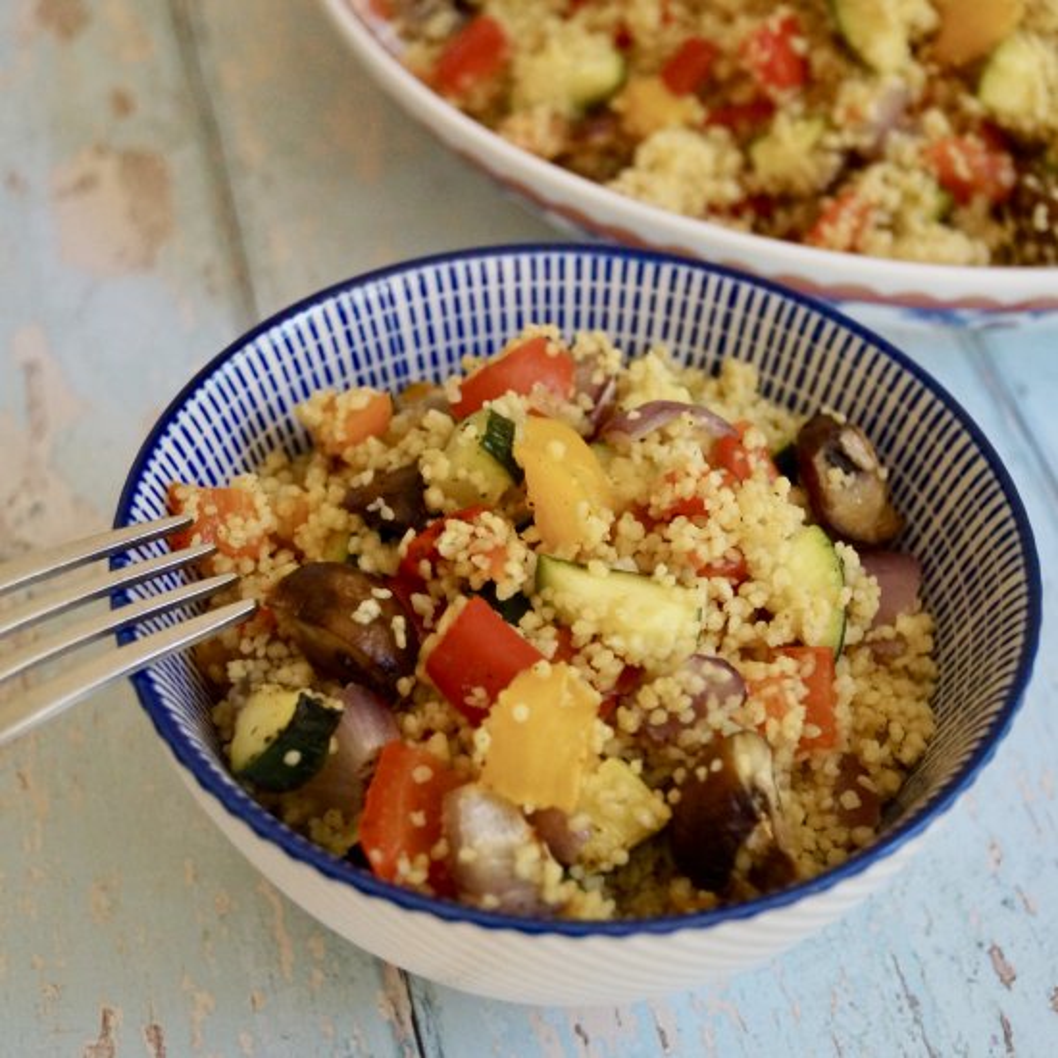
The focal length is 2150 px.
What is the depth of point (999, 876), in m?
0.391
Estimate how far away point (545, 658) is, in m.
0.342
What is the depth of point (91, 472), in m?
0.450
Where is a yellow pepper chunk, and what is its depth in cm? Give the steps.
Pixel: (541, 737)
Opposite edges: (524, 806), (558, 662)
Size in the image = √((558 − 524)² + (806 − 662)²) = 148 px
Physical size ≈ 2.3 cm
Depth = focal length × physical size ÷ size in the image = 2150 × 2.3 ÷ 148 = 33.4 cm
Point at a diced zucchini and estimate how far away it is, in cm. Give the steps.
Pixel: (624, 608)
Opposite edges: (537, 574), (697, 637)
Size in the image = √((697 − 537)² + (637 − 574)²) = 172 px
Physical size ≈ 2.8 cm
Depth = focal length × physical size ÷ size in the image = 2150 × 2.8 ÷ 172 = 35.0 cm
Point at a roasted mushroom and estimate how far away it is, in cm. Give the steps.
Pixel: (731, 818)
Opposite edges: (730, 735), (730, 891)
Size in the image = 891 − 735 = 156 px
Physical size ≈ 2.4 cm
Depth = focal length × physical size ÷ size in the image = 2150 × 2.4 ÷ 156 = 33.1 cm
